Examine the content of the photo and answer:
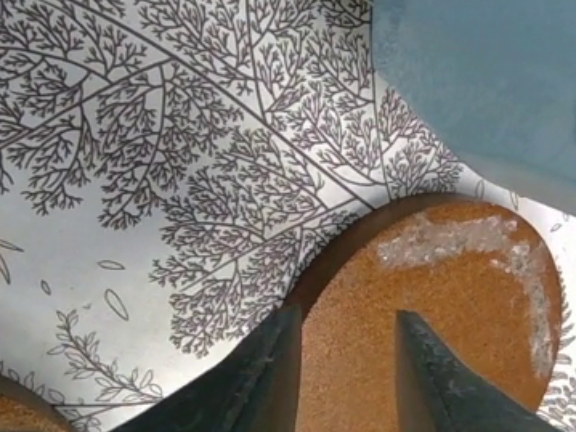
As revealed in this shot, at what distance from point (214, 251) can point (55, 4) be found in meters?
0.064

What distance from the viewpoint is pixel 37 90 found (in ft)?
0.468

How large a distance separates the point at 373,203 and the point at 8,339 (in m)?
0.096

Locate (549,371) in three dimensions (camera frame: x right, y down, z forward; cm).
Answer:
(9.0, 5.4, 22.9)

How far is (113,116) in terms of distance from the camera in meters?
0.151

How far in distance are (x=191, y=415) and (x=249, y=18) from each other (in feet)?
0.329

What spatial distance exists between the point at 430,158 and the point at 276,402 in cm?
11.1

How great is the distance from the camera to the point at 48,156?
14.7 cm

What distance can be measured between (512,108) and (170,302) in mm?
94

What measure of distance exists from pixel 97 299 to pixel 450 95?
0.294 feet

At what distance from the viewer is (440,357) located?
0.359 ft

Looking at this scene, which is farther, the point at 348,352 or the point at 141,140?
the point at 348,352

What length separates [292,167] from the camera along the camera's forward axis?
0.174 metres

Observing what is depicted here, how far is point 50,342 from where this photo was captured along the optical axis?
157 millimetres

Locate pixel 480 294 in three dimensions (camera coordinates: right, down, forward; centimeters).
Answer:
(5.8, 2.4, 20.3)

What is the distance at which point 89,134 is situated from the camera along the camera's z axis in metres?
0.149

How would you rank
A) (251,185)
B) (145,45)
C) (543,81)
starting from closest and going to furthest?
(543,81) < (145,45) < (251,185)

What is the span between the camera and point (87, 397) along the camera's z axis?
6.45 inches

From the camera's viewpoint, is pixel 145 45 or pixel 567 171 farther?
pixel 145 45

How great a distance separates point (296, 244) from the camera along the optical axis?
181 millimetres

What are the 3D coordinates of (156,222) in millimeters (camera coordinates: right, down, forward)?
(-29, 2, 161)

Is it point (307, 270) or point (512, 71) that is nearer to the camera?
point (512, 71)

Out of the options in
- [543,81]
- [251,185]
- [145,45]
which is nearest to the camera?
[543,81]
